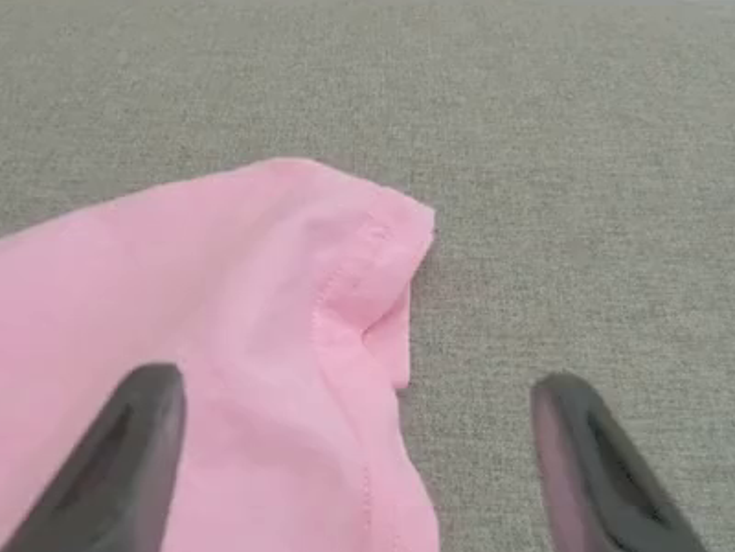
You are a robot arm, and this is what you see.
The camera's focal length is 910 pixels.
Question: How much distance separates the camera from the surface at x=311, y=111? In centimeters, please. Reply in plain English.
Answer: The depth of the surface at x=311, y=111 is 31.9 centimeters.

Question: Camera-to-surface at x=118, y=437 range? In centimeters, please. Reply in plain English.
Answer: From the lens, the surface at x=118, y=437 is about 9.4 centimeters away.

Question: What's the camera's distance to the surface at x=248, y=127? In centimeters, please. Reply in plain English.
Answer: The depth of the surface at x=248, y=127 is 31.1 centimeters.

Question: distance camera the surface at x=519, y=529
In centimeters, please. Reply in plain English.
Answer: The surface at x=519, y=529 is at a depth of 20.0 centimeters.

Question: Which is at a greater distance from the camera, the surface at x=166, y=65 or the surface at x=401, y=346? Reply in plain English.
Answer: Measured from the camera, the farther of the surface at x=166, y=65 and the surface at x=401, y=346 is the surface at x=166, y=65.

